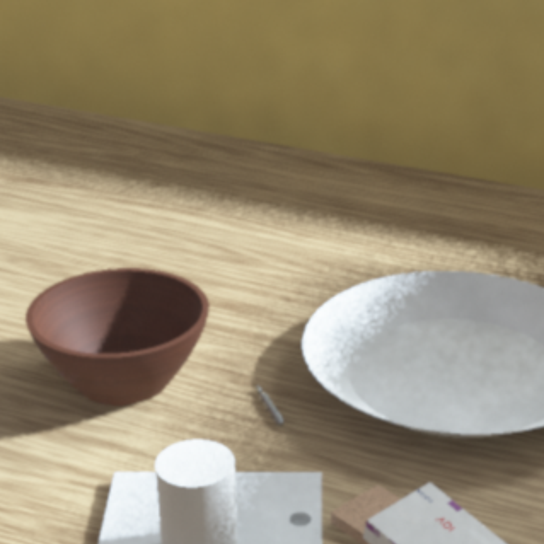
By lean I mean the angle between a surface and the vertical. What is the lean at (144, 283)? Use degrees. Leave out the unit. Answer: 19
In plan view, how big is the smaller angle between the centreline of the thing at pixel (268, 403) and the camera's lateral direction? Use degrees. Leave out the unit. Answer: 70
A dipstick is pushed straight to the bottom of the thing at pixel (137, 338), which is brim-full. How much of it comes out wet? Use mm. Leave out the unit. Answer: 54
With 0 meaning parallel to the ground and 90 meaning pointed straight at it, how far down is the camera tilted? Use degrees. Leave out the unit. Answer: 28
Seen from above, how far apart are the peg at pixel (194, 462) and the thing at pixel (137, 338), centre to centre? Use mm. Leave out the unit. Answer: 222
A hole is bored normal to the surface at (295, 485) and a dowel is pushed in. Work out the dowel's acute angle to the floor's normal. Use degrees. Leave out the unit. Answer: 0
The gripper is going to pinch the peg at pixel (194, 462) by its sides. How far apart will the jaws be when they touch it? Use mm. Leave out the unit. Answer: 47
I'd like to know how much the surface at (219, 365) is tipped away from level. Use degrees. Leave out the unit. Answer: 0
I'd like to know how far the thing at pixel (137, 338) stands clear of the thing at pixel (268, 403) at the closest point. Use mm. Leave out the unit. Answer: 55
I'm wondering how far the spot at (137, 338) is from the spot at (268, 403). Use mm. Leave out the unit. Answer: 132
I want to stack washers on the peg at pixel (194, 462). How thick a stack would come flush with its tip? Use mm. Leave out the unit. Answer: 67
